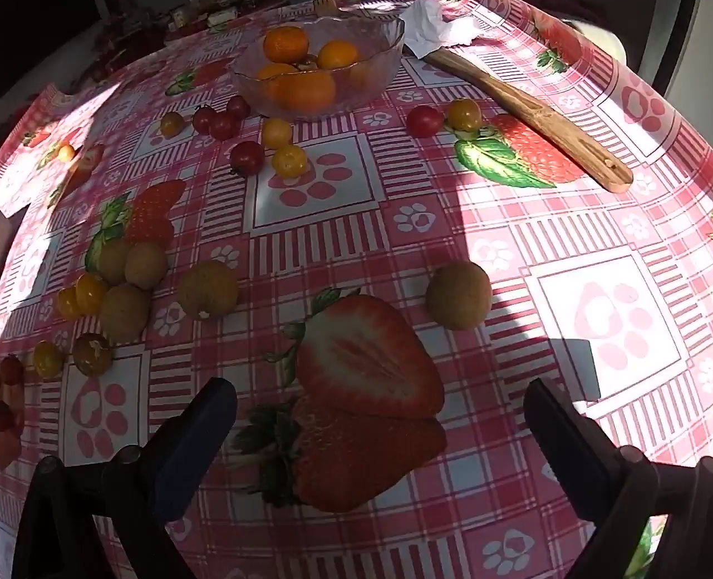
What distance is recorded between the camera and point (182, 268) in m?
0.16

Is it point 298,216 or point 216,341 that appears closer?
point 216,341

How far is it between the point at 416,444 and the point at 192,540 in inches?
3.88

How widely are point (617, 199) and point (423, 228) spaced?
12.2cm

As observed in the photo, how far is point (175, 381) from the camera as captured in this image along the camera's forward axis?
13.2 centimetres

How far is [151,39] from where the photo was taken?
2303mm

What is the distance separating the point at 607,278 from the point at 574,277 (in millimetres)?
20

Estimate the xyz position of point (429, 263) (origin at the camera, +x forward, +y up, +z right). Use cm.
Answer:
(14.6, 1.1, 3.2)

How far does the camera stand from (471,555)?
3.39 inches

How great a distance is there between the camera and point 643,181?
15.0 centimetres

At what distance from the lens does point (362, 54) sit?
225 mm

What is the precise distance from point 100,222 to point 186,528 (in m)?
0.21

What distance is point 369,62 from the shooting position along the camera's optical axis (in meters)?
0.17

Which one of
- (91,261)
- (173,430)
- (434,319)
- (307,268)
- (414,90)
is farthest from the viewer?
(414,90)

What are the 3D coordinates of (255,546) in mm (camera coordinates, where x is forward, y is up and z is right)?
(96, -94, -39)

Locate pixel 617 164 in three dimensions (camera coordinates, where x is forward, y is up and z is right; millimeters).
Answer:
(154, 77, 158)

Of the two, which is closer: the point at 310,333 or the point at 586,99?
the point at 310,333

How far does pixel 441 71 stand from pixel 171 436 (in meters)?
0.30

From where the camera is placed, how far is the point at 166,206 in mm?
191

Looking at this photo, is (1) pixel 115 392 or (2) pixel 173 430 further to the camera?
(1) pixel 115 392

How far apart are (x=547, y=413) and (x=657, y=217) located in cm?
15.5

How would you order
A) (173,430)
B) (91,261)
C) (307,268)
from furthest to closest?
(91,261) > (307,268) > (173,430)

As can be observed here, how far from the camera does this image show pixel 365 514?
99 mm
